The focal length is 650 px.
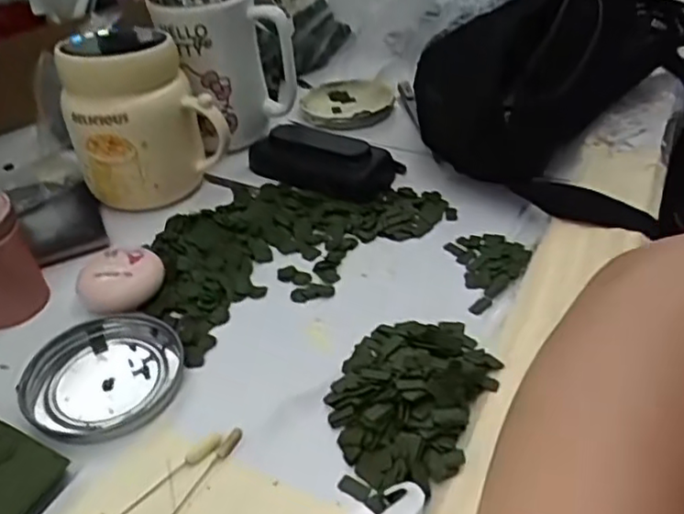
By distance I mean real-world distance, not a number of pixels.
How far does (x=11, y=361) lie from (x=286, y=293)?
0.154 m

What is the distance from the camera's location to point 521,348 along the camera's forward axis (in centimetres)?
32.8

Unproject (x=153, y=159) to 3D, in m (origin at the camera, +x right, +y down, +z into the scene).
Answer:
(-0.125, -0.065, 0.432)

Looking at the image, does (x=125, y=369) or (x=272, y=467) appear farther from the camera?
(x=125, y=369)

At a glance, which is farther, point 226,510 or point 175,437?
point 175,437

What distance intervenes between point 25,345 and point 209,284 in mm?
106

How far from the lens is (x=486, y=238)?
1.350 ft

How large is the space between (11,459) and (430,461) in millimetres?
185

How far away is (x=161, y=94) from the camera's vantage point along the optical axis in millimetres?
417

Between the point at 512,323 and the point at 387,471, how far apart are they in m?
0.114

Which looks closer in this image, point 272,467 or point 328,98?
point 272,467

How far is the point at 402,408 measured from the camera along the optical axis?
0.296 metres

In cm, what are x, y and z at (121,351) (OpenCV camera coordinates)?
(-11.9, 5.1, 35.2)

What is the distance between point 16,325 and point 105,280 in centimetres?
6.5

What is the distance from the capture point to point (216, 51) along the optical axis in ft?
1.519

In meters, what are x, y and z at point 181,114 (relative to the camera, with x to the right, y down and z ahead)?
(-0.108, -0.095, 0.434)

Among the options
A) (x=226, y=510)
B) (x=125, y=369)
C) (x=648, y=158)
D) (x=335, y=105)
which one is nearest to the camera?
(x=226, y=510)

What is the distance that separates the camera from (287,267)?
400 mm

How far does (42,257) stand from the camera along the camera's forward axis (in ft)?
1.376

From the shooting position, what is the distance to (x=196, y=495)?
0.924 feet

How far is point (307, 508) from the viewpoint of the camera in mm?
274

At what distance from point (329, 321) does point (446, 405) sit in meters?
0.092

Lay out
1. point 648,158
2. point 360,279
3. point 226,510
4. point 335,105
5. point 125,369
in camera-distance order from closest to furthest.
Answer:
point 226,510
point 125,369
point 360,279
point 648,158
point 335,105
